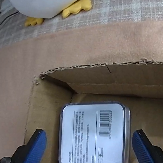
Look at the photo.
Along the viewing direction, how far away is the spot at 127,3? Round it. 19 centimetres
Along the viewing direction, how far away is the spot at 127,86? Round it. 13 centimetres
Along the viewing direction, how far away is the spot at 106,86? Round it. 14 centimetres
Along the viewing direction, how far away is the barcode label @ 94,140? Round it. 13 centimetres
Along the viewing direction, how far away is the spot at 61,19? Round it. 25 centimetres
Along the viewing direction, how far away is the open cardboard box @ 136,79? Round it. 12 centimetres
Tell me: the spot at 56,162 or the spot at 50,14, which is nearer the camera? the spot at 56,162
